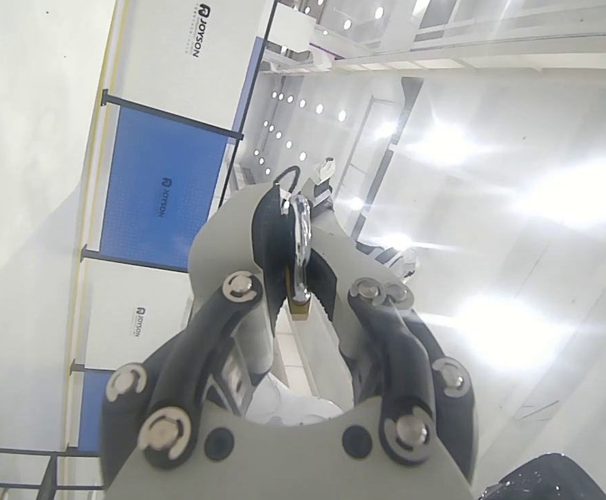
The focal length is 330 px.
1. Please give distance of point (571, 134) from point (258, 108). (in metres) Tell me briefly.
Estimated: 6.99 m.
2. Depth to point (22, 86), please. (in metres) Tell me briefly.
Roughly 0.28 m.
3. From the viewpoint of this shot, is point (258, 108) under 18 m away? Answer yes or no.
Yes.
